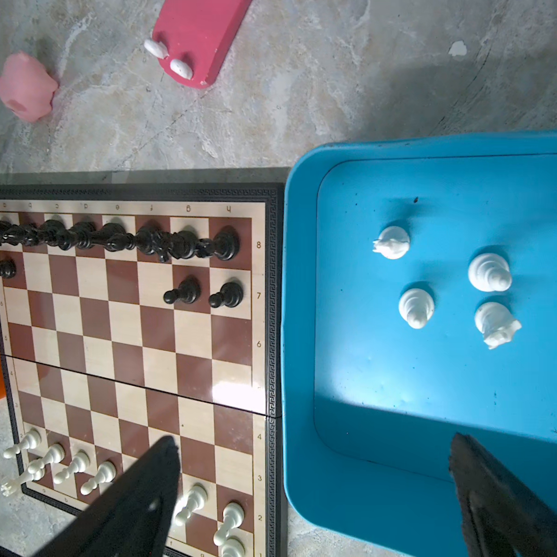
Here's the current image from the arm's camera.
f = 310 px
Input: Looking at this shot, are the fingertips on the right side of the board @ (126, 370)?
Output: yes
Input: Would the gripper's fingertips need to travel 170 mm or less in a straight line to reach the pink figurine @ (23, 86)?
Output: no
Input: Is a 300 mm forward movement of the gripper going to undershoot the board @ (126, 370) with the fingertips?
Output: no
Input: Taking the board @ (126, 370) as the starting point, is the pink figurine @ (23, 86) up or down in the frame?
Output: up
